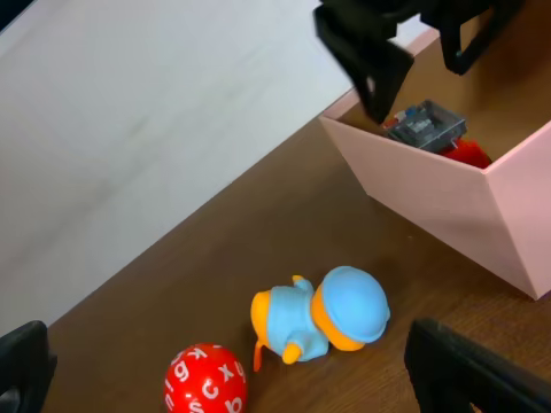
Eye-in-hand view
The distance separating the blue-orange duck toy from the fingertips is 0.20 metres.
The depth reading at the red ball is 0.26 metres.
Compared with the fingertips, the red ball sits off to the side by 0.02 metres to the left.
